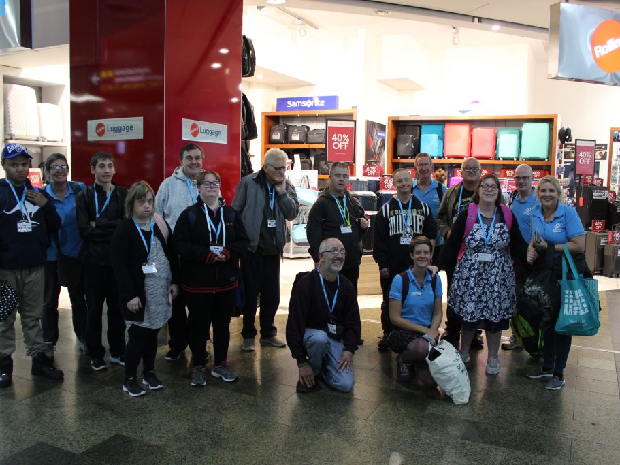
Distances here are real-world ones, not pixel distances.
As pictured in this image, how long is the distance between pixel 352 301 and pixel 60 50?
12.7ft

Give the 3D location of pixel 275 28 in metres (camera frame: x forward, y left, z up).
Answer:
(11.47, 0.70, 4.18)

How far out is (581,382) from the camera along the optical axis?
4050 mm

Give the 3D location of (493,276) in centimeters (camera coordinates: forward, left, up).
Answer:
(391, -128, -31)

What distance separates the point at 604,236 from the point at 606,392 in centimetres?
608

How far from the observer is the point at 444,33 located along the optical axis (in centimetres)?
1258

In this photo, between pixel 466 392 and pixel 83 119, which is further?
pixel 83 119

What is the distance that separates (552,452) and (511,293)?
129cm

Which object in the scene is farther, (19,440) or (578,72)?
(578,72)

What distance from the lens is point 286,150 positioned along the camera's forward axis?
1191 cm

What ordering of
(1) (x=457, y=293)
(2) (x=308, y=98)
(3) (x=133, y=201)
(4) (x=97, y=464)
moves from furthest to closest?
(2) (x=308, y=98), (1) (x=457, y=293), (3) (x=133, y=201), (4) (x=97, y=464)

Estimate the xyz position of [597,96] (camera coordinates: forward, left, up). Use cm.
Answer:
(1427, -733, 347)

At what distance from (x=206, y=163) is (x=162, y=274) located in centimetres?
167

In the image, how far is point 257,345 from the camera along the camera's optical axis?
15.5 ft

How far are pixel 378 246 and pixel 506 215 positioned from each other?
3.42ft

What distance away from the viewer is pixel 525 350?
4.77 metres

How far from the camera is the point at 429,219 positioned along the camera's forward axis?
4531 millimetres

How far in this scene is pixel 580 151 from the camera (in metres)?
11.8

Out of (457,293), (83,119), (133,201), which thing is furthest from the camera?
(83,119)

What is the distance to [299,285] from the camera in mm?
3729

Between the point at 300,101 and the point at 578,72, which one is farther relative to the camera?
the point at 300,101

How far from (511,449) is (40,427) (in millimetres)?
2564

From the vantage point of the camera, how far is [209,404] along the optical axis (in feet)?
11.4
